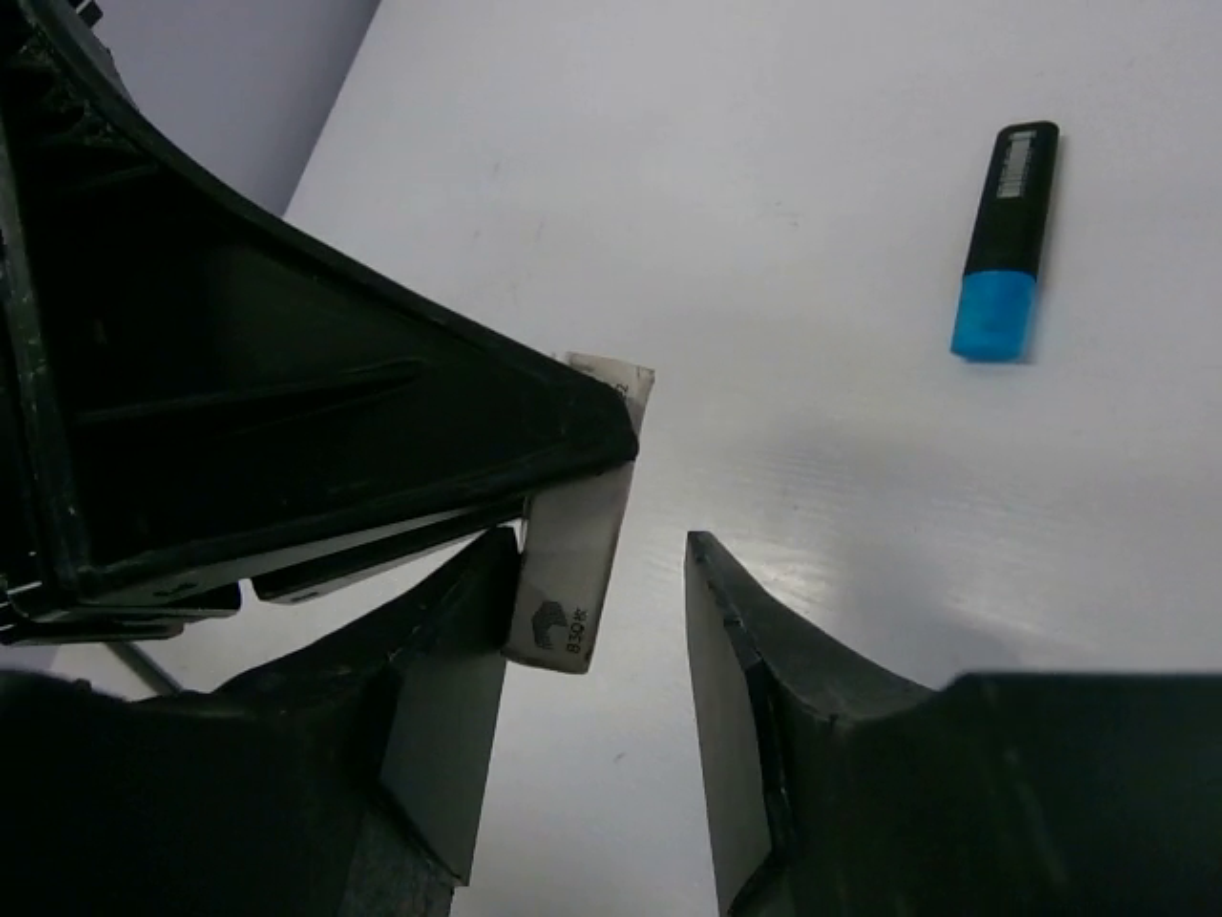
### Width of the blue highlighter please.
26 mm

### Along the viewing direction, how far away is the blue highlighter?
298 mm

